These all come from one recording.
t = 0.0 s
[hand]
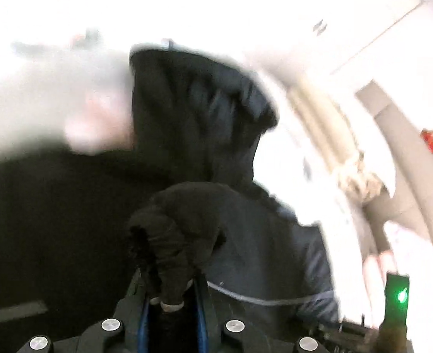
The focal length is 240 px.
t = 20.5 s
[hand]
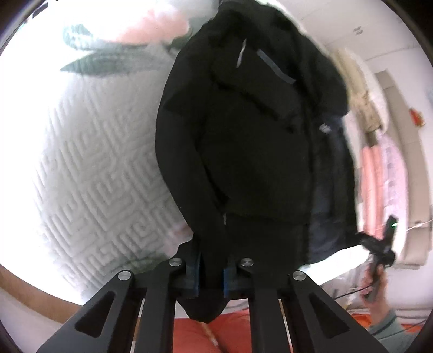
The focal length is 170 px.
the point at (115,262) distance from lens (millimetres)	101
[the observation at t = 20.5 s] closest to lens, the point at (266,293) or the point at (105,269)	point at (266,293)
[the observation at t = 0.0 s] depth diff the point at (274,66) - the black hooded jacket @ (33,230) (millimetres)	1661
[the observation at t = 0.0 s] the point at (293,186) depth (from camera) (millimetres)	550
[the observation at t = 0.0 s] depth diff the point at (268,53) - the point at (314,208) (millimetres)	1120
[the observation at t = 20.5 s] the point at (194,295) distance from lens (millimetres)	67
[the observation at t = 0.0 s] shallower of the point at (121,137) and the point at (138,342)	point at (138,342)
